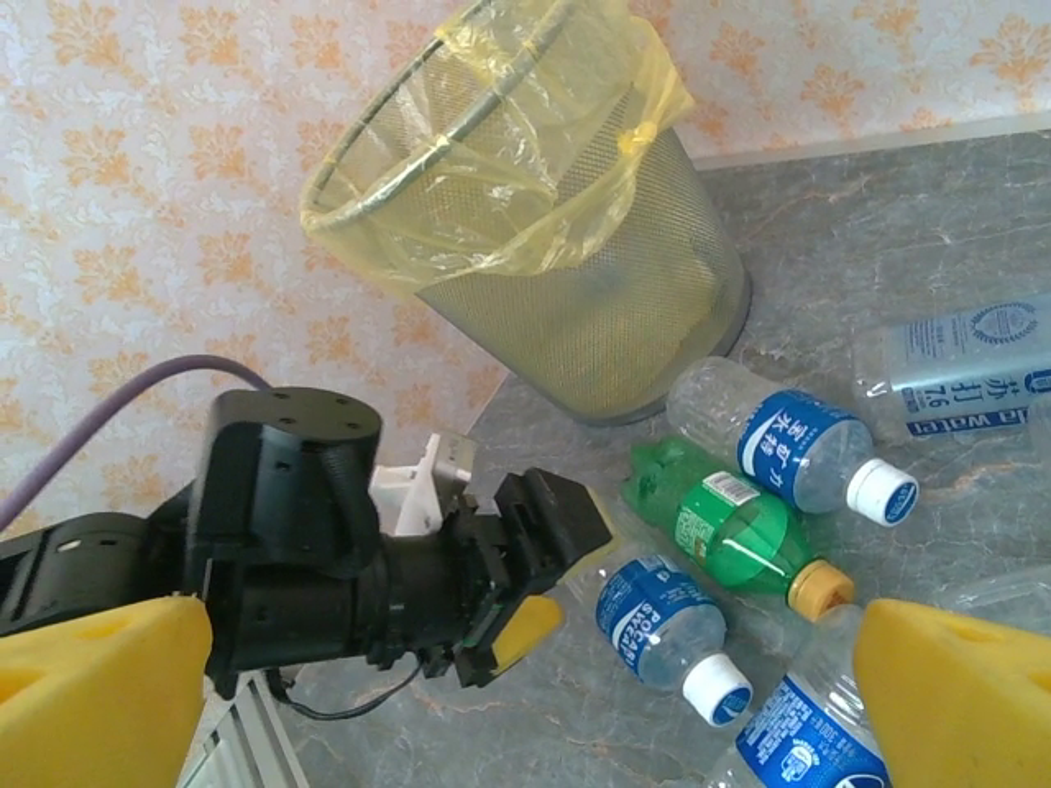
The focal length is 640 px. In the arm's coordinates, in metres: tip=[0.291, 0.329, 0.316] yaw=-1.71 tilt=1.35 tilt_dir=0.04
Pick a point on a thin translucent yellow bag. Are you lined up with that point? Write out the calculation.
Thin translucent yellow bag: at (450, 184)
Spot straight below the gripper: below the picture
Error right in the picture ~ -0.077 m
Error up in the picture ~ 0.293 m
Picture right, in the arm's axes = (cos(yaw), sin(yaw)) = (cos(-1.71), sin(-1.71)) = (-0.139, -0.990)
Picture up, in the arm's axes = (-sin(yaw), cos(yaw)) = (0.990, -0.139)
Move = error right * picture right + error up * picture up = -0.077 * (-0.139, -0.990) + 0.293 * (0.990, -0.139) = (0.301, 0.036) m
New position = tip + move = (0.291, 0.329) + (0.301, 0.036) = (0.592, 0.365) m
Distance to move = sqrt(0.301**2 + 0.036**2) = 0.303 m
Lined up (within 0.02 m)? 0.303 >= 0.02, so no
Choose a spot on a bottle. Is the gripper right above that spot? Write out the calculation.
Bottle: at (797, 444)
Spot straight below the gripper: below the picture
Error right in the picture ~ 0.009 m
Error up in the picture ~ 0.196 m
Picture right, in the arm's axes = (cos(yaw), sin(yaw)) = (cos(-1.71), sin(-1.71)) = (-0.139, -0.990)
Picture up, in the arm's axes = (-sin(yaw), cos(yaw)) = (0.990, -0.139)
Move = error right * picture right + error up * picture up = 0.009 * (-0.139, -0.990) + 0.196 * (0.990, -0.139) = (0.193, -0.036) m
New position = tip + move = (0.291, 0.329) + (0.193, -0.036) = (0.484, 0.293) m
Distance to move = sqrt(0.193**2 + (-0.036)**2) = 0.196 m
Lined up (within 0.02 m)? 0.196 >= 0.02, so no
